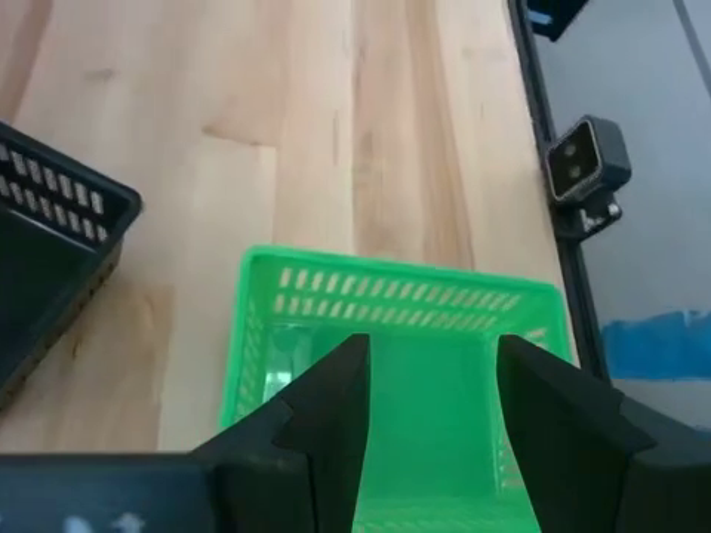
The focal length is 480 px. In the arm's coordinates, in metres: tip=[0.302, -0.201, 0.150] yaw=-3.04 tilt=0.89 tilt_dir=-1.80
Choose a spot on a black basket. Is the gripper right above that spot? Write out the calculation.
Black basket: at (24, 219)
Where the gripper would land: (303, 443)
Gap right in the image ~ -0.143 m
Gap up in the image ~ 0.094 m
Image right, in the arm's axes = (cos(yaw), sin(yaw)) = (cos(-3.04), sin(-3.04)) = (-0.995, -0.101)
Image up, in the arm's axes = (-sin(yaw), cos(yaw)) = (0.101, -0.995)
Move = gap right * image right + gap up * image up = -0.143 * (-0.995, -0.101) + 0.094 * (0.101, -0.995) = (0.152, -0.079) m
New position = tip + move = (0.302, -0.201) + (0.152, -0.079) = (0.454, -0.280) m
Distance to move = sqrt(0.152**2 + (-0.079)**2) = 0.171 m
Lined up (within 0.02 m)? 0.171 >= 0.02, so no
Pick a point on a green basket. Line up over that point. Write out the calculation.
Green basket: at (442, 483)
Where the gripper would land: (303, 443)
Gap right in the image ~ 0.072 m
Gap up in the image ~ -0.016 m
Image right, in the arm's axes = (cos(yaw), sin(yaw)) = (cos(-3.04), sin(-3.04)) = (-0.995, -0.101)
Image up, in the arm's axes = (-sin(yaw), cos(yaw)) = (0.101, -0.995)
Move = gap right * image right + gap up * image up = 0.072 * (-0.995, -0.101) + (-0.016) * (0.101, -0.995) = (-0.073, 0.009) m
New position = tip + move = (0.302, -0.201) + (-0.073, 0.009) = (0.229, -0.192) m
Distance to move = sqrt((-0.073)**2 + 0.009**2) = 0.074 m
Lined up already (within 0.02 m)? 0.074 >= 0.02, so no
